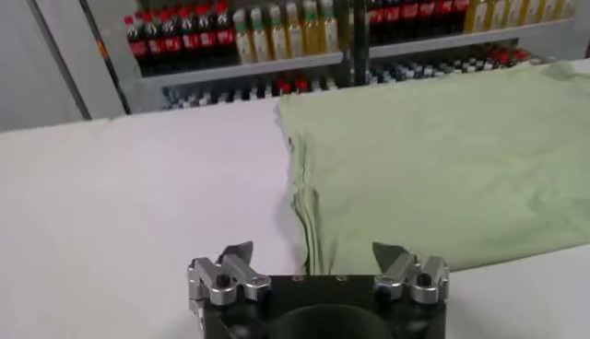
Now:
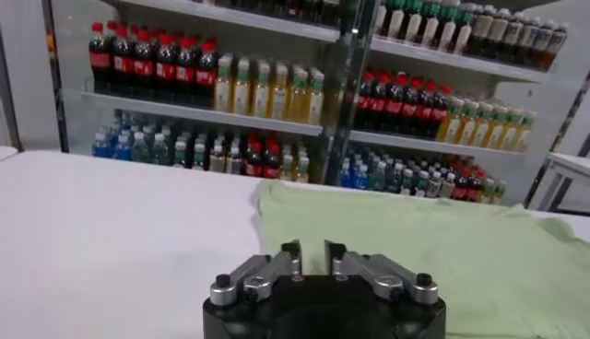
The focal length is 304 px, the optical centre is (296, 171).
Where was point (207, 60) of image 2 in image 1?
[223, 20]
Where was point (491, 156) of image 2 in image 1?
[533, 32]
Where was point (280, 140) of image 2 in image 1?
[308, 77]
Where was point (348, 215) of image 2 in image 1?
[353, 104]
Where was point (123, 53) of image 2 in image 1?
[154, 36]
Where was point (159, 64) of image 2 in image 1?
[185, 37]
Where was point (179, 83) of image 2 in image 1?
[205, 49]
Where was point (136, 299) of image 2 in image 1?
[207, 174]
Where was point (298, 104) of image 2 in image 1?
[314, 37]
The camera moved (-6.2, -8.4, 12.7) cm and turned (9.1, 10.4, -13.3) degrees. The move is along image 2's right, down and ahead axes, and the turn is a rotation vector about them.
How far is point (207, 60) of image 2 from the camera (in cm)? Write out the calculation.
In image 1: (223, 20)
Lens distortion: small
With the camera's turn undone = (223, 20) rotated by (-9.1, -10.4, 13.3) degrees = (201, 52)
Disparity in y = 52 − 60 = -8 px, too small to triangulate
Depth ≈ 110.5 cm
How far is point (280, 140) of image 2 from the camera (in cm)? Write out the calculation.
In image 1: (308, 77)
Lens distortion: small
With the camera's turn undone = (308, 77) rotated by (-9.1, -10.4, 13.3) degrees = (269, 126)
Disparity in y = 126 − 140 = -14 px
Pixels from centre = 126 − 171 = -45 px
Depth = (focal length × move down − pixels from centre × move ahead) / disparity = (304 × (-8.4) − (-45) × 12.7) / (-14) = (-2553.6 − (-571.5)) / (-14) = -1982.1 / (-14) = 141.6 cm
